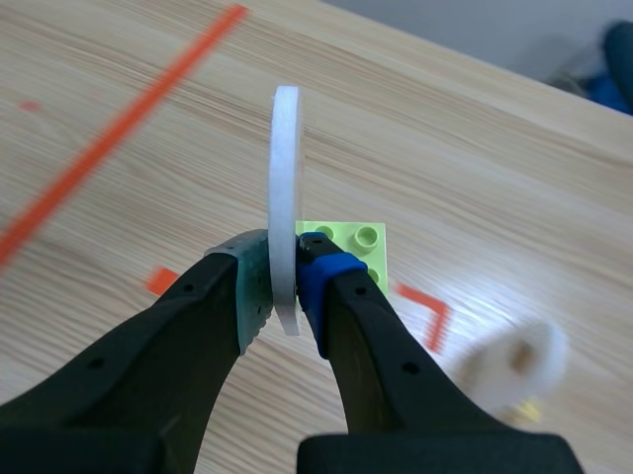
please estimate depth for the surface at [164, 70]
Answer: 14.2 inches
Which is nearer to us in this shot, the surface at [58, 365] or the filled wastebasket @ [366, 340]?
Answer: I don't see the filled wastebasket anywhere in the frame.
